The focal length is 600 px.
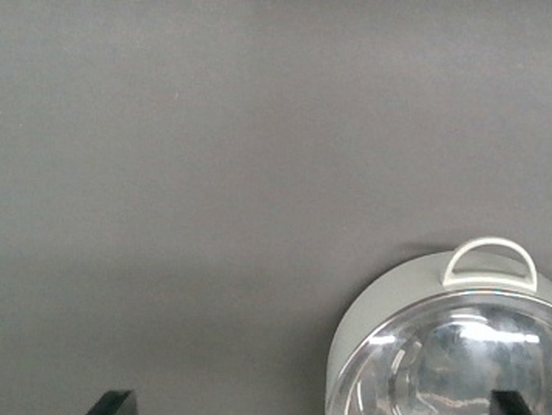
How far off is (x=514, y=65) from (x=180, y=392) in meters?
0.451

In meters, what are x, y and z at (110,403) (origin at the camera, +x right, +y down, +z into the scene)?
(-0.039, 0.047, 0.147)

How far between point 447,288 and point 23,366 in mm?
435

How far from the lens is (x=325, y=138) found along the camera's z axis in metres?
0.556

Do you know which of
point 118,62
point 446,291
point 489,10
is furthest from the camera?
point 118,62

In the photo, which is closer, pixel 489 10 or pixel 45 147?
pixel 489 10

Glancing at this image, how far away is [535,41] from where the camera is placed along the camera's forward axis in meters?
0.518

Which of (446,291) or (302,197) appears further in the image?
(302,197)

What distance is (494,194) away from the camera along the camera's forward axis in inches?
21.39

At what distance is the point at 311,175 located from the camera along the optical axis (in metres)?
0.563

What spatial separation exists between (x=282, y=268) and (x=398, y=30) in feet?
0.812

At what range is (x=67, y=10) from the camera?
1.865ft

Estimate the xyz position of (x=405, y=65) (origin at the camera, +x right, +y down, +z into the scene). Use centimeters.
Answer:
(11.9, -13.0, 53.7)

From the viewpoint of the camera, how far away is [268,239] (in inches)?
22.73

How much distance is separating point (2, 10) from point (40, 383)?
1.189ft

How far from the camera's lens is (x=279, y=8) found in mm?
544

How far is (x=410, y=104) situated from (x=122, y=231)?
29.9cm

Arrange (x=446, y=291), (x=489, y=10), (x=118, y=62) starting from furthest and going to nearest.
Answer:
(x=118, y=62) > (x=489, y=10) > (x=446, y=291)

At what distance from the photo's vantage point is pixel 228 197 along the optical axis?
1.890ft

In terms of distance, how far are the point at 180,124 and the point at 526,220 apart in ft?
1.108

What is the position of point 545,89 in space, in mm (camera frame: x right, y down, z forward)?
(246, -109, 523)

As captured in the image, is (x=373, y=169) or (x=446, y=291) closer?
(x=446, y=291)

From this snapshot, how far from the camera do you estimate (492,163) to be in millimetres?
539
